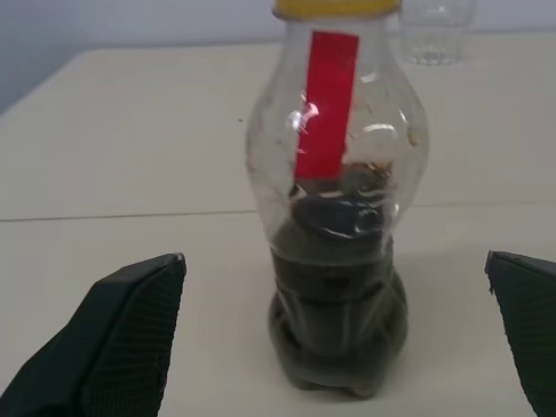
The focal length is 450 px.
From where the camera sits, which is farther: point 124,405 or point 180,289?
point 180,289

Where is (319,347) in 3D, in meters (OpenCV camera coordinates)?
(0.015, 0.050, 0.160)

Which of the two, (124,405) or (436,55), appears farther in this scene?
(436,55)

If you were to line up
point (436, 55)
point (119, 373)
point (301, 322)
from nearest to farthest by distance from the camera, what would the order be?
point (119, 373), point (301, 322), point (436, 55)

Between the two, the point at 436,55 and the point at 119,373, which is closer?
the point at 119,373

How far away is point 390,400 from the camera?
177mm

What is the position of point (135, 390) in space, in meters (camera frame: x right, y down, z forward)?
(-0.023, 0.029, 0.073)

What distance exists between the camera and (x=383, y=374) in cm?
18.7

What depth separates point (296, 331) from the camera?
6.39 inches

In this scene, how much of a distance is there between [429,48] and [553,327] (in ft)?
1.599

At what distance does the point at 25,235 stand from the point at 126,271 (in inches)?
10.33

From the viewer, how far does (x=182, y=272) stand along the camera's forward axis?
0.103 meters

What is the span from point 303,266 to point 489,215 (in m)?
0.175

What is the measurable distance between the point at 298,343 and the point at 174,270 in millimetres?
82

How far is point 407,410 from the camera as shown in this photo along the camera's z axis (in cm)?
17.2

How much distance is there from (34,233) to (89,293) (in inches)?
10.53

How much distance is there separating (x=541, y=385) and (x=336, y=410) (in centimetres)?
11.3

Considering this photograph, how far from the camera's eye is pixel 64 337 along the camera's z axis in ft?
0.218

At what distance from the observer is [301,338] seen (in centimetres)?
16.2

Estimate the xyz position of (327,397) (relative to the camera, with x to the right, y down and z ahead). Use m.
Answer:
(0.021, 0.078, 0.183)

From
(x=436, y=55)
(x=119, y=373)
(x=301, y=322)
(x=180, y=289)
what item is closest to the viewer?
(x=119, y=373)

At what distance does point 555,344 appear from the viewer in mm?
75

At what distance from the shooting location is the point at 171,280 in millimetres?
94
